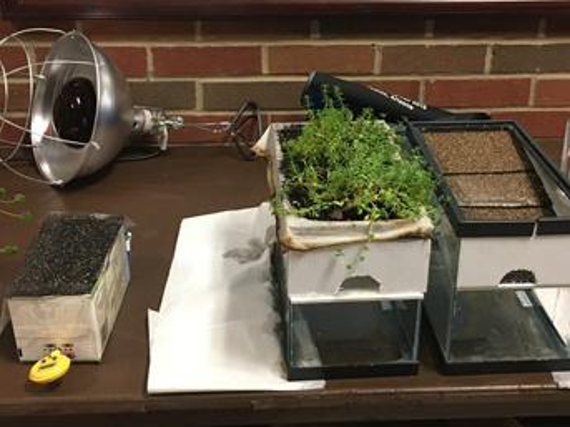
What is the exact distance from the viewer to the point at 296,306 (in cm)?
100

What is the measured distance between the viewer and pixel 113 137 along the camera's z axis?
4.60 feet

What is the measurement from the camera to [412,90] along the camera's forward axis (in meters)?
1.59

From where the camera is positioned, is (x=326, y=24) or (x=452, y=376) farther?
(x=326, y=24)

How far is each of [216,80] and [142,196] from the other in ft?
1.01

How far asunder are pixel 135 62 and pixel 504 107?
723 mm

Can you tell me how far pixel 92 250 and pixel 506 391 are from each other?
526 millimetres

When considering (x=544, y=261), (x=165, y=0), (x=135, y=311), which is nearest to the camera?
(x=544, y=261)

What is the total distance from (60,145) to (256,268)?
0.45m

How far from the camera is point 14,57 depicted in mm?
1537

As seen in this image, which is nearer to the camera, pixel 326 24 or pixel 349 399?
pixel 349 399

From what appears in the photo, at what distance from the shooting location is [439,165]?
3.40 feet

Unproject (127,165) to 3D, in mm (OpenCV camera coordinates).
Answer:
(-284, -87, 1494)

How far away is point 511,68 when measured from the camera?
62.0 inches

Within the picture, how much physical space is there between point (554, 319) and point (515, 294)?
0.19 ft

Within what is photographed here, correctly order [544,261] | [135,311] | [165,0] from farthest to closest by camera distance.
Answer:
1. [165,0]
2. [135,311]
3. [544,261]

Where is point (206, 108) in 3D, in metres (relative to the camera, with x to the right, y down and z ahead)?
(-0.15, -0.20, 1.59)

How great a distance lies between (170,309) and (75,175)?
41 cm

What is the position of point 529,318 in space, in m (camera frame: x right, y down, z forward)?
(0.31, 0.13, 1.05)

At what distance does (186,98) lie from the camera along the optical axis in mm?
1581

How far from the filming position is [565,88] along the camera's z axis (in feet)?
5.25

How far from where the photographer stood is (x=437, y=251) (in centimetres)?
100
